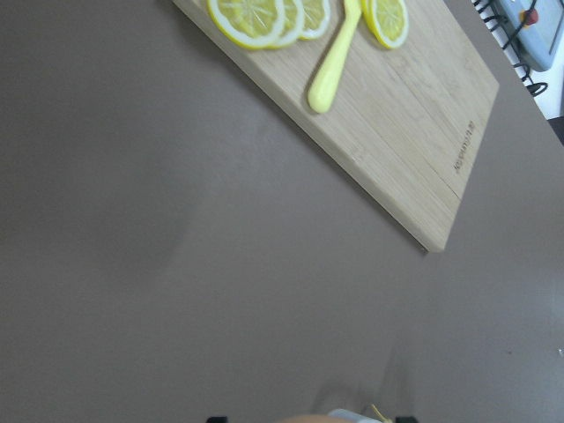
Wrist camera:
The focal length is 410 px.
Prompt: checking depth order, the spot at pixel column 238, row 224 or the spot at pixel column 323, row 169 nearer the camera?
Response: The spot at pixel column 238, row 224

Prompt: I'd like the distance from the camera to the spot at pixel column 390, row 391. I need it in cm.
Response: Around 37.0 cm

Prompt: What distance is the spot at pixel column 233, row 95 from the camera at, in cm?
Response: Around 29.9 cm

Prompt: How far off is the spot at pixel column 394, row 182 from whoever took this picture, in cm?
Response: Around 37.0 cm

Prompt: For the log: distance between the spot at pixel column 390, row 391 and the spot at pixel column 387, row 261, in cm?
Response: Around 11.7 cm

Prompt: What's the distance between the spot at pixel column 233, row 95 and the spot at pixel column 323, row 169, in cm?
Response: Around 9.7 cm

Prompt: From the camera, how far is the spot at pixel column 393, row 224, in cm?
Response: Around 38.9 cm

